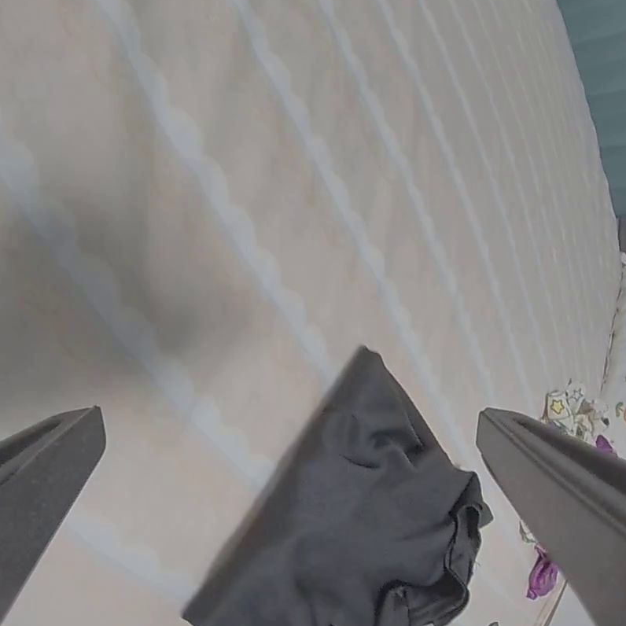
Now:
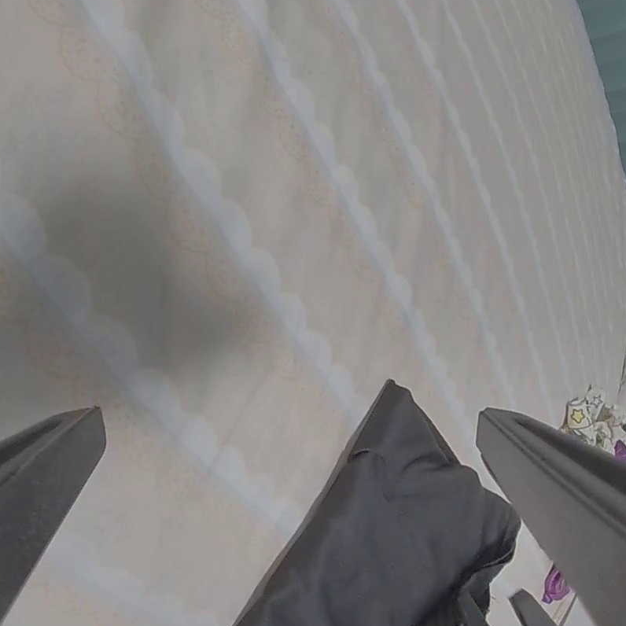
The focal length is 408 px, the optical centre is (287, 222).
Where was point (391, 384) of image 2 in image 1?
[363, 350]
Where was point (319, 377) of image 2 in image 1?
[293, 334]
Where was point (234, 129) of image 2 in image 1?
[215, 94]
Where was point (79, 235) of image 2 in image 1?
[68, 178]
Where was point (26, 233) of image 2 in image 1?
[20, 172]
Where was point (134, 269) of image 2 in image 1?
[118, 213]
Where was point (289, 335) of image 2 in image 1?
[263, 290]
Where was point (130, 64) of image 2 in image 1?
[122, 29]
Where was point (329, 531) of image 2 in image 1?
[303, 490]
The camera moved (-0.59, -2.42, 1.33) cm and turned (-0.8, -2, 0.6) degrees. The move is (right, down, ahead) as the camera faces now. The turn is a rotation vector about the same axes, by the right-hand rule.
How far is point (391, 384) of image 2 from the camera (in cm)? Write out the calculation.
Same point in image 1: (363, 350)
Lens distortion: too large to triangulate
Estimated depth ~ 25.2 cm
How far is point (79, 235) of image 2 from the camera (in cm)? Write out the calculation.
Same point in image 1: (68, 178)
Lens distortion: too large to triangulate
Estimated depth ~ 14.3 cm
